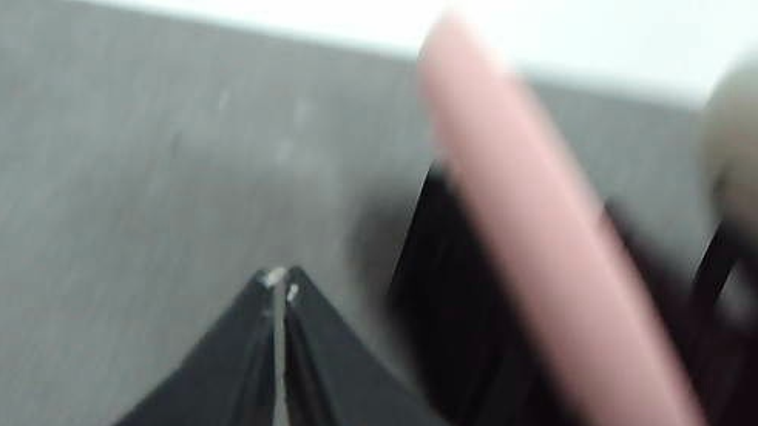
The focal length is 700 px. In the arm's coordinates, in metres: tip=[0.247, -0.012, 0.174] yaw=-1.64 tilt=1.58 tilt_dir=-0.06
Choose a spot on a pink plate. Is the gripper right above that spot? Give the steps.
Pink plate: at (554, 275)
Where the gripper would land: below the picture
Offset right in the picture ≈ 0.085 m
Offset up in the picture ≈ 0.072 m
Picture right, in the arm's axes = (cos(yaw), sin(yaw)) = (cos(-1.64), sin(-1.64)) = (-0.069, -0.998)
Picture up, in the arm's axes = (-sin(yaw), cos(yaw)) = (0.998, -0.069)
Move = offset right × picture right + offset up × picture up = 0.085 × (-0.069, -0.998) + 0.072 × (0.998, -0.069) = (0.066, -0.090) m
Goal = tip + move = (0.247, -0.012) + (0.066, -0.090) = (0.313, -0.102) m
Distance to move = √(0.066² + (-0.090)²) = 0.112 m
Lined up (within 0.02 m)? 0.112 ≥ 0.02, so no
